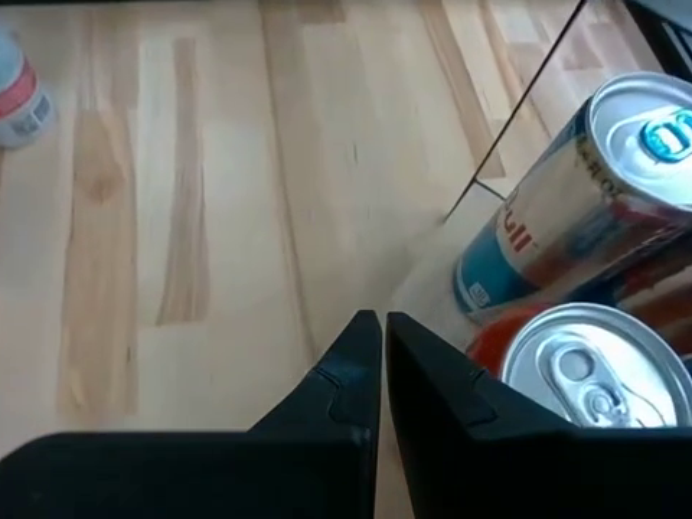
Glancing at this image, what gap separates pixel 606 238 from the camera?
155 mm

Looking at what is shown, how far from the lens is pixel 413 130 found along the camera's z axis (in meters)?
0.36

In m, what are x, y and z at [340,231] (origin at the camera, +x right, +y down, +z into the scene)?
(-0.003, -0.019, 0.318)

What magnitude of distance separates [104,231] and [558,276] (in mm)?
267

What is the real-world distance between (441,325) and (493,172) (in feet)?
0.51

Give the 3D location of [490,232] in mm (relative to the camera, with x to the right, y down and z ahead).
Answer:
(65, -12, 209)

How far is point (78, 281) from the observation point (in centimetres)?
28.6

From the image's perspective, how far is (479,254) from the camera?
221 mm

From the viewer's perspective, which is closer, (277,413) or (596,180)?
(277,413)

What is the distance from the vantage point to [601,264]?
0.17m

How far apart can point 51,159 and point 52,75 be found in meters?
0.08

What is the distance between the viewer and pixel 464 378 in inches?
2.83

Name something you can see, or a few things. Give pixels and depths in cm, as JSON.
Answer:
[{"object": "blue-and-silver can", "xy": [567, 202], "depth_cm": 15.5}]

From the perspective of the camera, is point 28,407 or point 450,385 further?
point 28,407

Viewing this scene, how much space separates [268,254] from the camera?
0.31 meters

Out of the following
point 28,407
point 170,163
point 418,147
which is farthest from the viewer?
point 418,147

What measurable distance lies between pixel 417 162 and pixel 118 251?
0.21 m

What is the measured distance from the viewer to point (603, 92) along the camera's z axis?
0.15m
